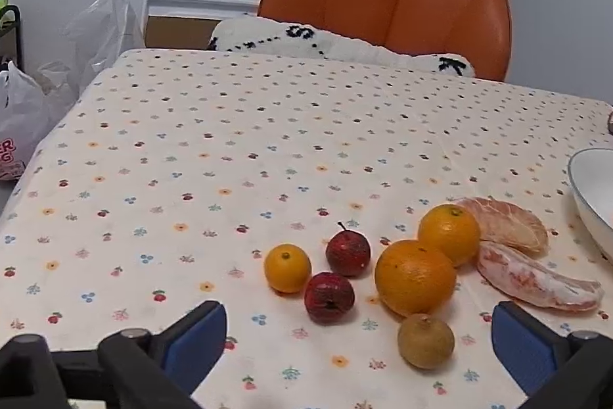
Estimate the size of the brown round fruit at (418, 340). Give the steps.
Actual size ≈ 2.7 cm
Edges: (398, 334), (453, 351)
Size in pixels = √((453 - 398)² + (351 - 334)²) = 58 px
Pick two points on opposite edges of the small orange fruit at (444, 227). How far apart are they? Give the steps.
Actual size ≈ 3.8 cm
Edges: (427, 214), (477, 251)
Size in pixels = √((477 - 427)² + (251 - 214)²) = 62 px
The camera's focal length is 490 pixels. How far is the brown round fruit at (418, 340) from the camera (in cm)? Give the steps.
Distance = focal length × actual size / size in pixels = 490 × 2.7 / 58 = 22.8 cm
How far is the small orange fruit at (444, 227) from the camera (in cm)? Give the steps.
Distance = focal length × actual size / size in pixels = 490 × 3.8 / 62 = 30.0 cm
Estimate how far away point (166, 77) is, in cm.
45.8
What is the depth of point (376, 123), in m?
0.454
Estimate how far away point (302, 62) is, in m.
0.567
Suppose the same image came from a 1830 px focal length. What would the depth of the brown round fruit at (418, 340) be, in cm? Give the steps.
Distance = focal length × actual size / size in pixels = 1830 × 2.7 / 58 = 85.2 cm
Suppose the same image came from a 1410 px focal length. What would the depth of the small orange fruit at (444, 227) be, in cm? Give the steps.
Distance = focal length × actual size / size in pixels = 1410 × 3.8 / 62 = 86.4 cm
